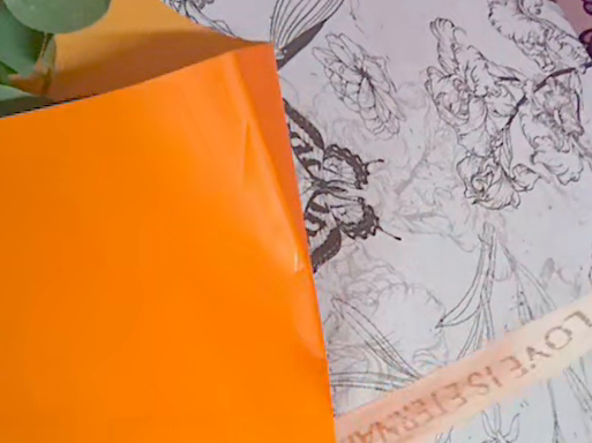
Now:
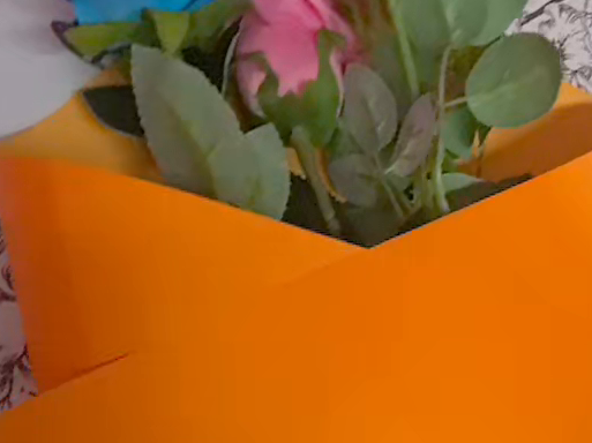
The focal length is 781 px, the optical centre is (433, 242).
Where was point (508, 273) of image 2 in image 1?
[48, 200]
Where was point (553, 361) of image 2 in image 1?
[102, 301]
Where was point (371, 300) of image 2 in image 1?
out of view
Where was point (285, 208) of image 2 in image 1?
out of view
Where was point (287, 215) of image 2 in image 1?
out of view
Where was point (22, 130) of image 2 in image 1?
out of view
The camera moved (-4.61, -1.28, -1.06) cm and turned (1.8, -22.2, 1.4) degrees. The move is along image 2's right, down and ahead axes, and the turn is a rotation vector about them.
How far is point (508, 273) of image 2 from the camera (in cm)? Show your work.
In image 1: (48, 200)
Lens distortion: small
Without the rotation = (48, 200) rotated by (-1.8, 22.2, -1.4) degrees = (378, 233)
Disparity in x = 378 - 508 = -130 px
Pixels from centre = 378 - 433 = -55 px
Depth = (focal length × move right - pixels from centre × move ahead) / disparity = (781 × (-4.61) - (-55) × (-1.06)) / (-130) = (-3600.41 - 58.3) / (-130) = -3658.71 / (-130) = 28.1 cm
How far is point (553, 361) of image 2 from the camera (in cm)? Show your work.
In image 1: (102, 301)
Lens distortion: small, but non-square pixels can throw off triangulation
Depth by eye ≈ 27.9 cm
